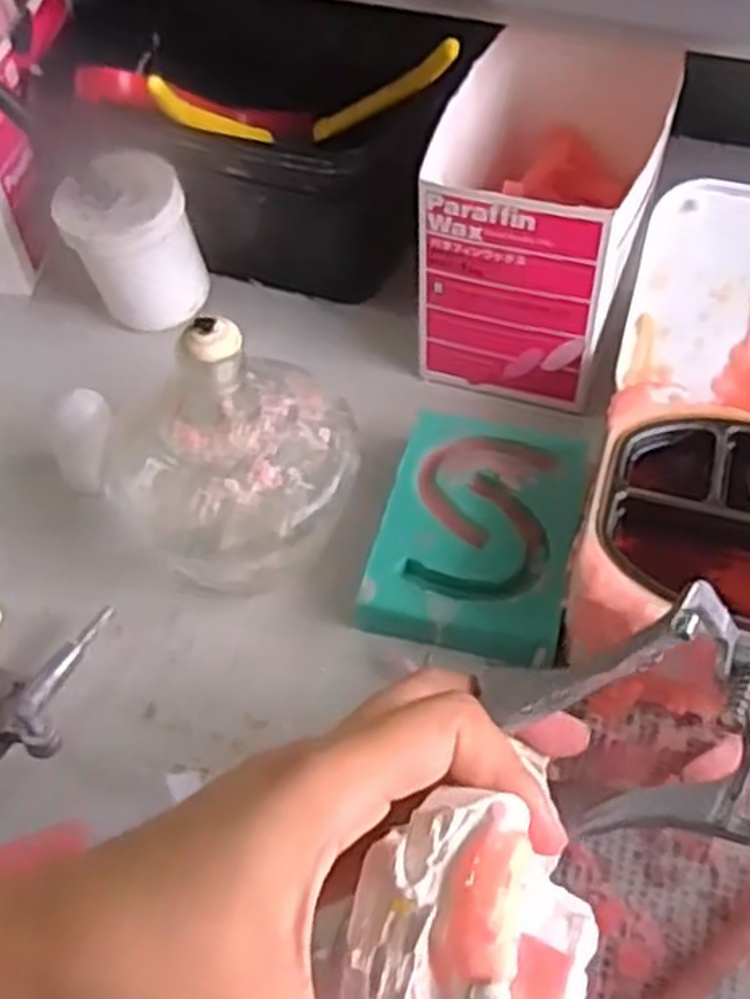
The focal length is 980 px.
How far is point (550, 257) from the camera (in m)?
0.415
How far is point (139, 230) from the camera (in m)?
0.420
